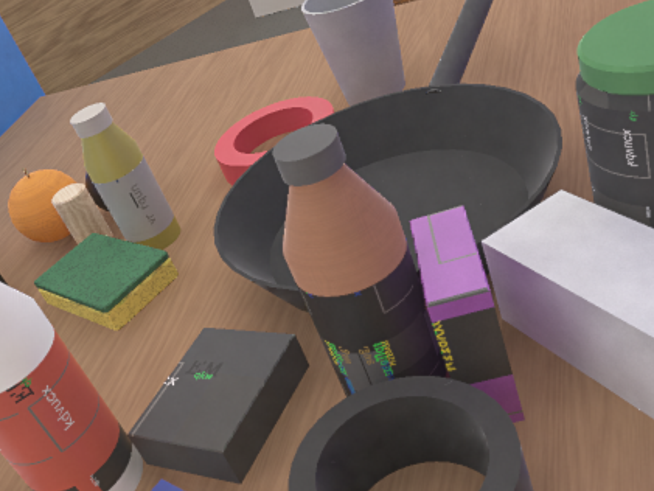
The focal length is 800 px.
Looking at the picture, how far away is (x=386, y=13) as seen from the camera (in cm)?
70.4

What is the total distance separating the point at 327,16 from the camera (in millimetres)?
691

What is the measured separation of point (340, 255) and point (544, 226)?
12.9 cm

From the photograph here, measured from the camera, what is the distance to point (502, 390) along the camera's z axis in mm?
391

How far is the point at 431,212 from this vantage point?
22.46 inches

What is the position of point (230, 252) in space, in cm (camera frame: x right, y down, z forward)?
(-6.7, 0.5, 54.9)

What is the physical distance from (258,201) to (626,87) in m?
0.30

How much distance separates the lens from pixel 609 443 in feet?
1.24

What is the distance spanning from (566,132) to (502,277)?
8.19 inches

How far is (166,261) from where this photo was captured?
1.994 feet

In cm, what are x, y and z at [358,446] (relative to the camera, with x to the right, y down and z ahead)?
(1.5, 9.7, 38.3)

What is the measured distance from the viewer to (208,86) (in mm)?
935

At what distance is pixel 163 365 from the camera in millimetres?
533

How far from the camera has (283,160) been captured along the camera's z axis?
0.35m

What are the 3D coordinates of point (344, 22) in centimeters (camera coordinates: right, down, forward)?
(1.3, -18.8, 69.2)
